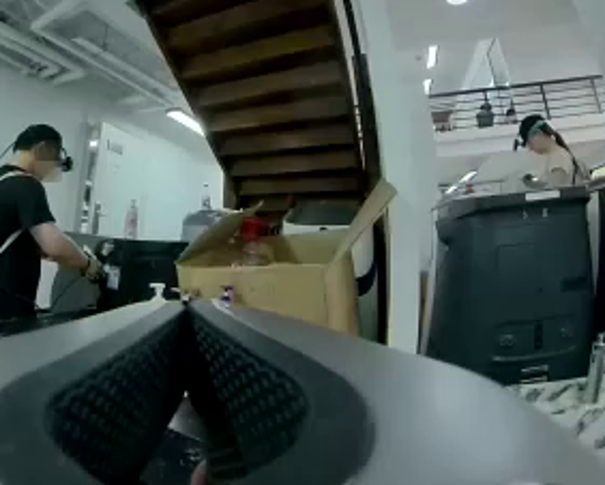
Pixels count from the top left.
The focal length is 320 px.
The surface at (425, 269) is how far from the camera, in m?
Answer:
1.607
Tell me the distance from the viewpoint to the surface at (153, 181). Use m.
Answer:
3.623
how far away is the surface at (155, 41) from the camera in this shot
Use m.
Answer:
1.806
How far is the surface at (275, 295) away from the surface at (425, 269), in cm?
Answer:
90.0
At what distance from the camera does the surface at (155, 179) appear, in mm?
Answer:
3647
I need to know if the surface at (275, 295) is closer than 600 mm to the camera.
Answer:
No
